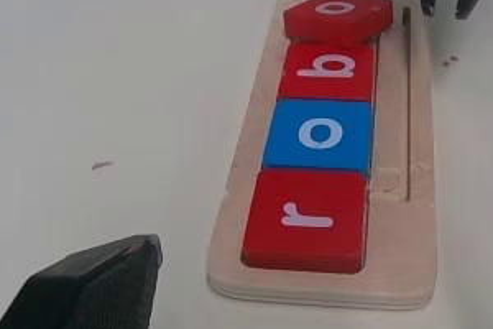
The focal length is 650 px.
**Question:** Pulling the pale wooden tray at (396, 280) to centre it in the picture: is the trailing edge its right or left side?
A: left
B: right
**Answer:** B

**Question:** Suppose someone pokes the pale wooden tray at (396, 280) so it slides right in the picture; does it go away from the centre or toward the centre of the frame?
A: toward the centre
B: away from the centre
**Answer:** B

